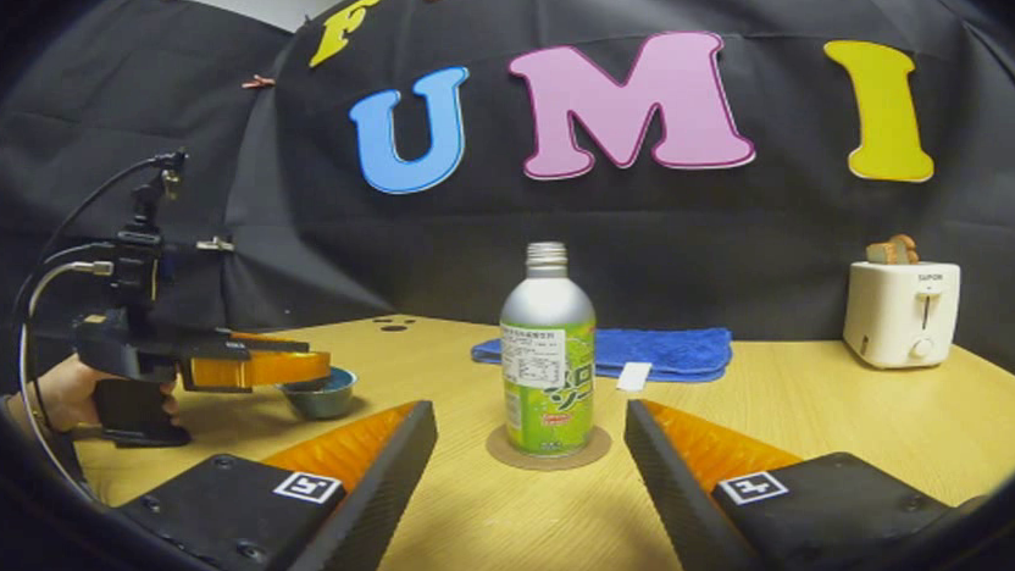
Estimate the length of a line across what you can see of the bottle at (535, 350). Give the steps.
Actual span ≈ 6.4 cm
Opposite edges: (500, 350), (594, 350)
Span in pixels = 594 − 500 = 94 px
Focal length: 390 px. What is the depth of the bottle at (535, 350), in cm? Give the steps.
Distance from the camera = focal length × actual span / span in pixels = 390 × 6.4 / 94 = 26.6 cm
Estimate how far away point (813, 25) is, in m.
0.395
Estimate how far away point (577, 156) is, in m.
0.603
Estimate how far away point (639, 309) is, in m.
0.611
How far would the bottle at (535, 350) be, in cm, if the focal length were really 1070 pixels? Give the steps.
Distance from the camera = focal length × actual span / span in pixels = 1070 × 6.4 / 94 = 72.9 cm
